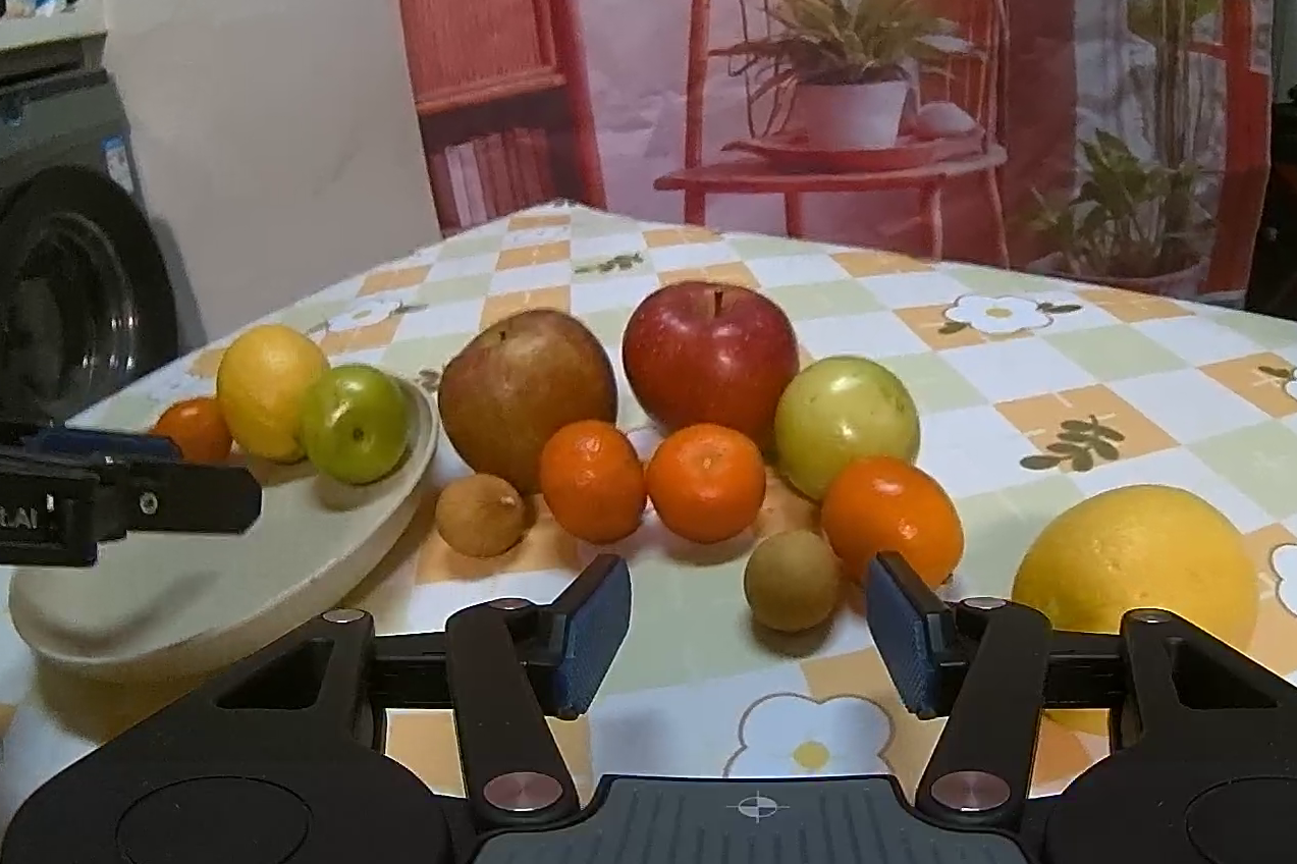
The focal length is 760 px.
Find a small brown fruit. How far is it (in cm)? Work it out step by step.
Pixel: (792, 578)
Edges: (778, 533), (808, 631)
Size in the image = sqrt((808 - 778)^2 + (631 - 533)^2) = 102 px
True size ≈ 2.9 cm
Depth = focal length * true size / size in the image = 760 * 2.9 / 102 = 21.6 cm
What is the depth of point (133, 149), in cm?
101.8
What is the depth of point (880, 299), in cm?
43.3
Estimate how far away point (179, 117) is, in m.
1.025
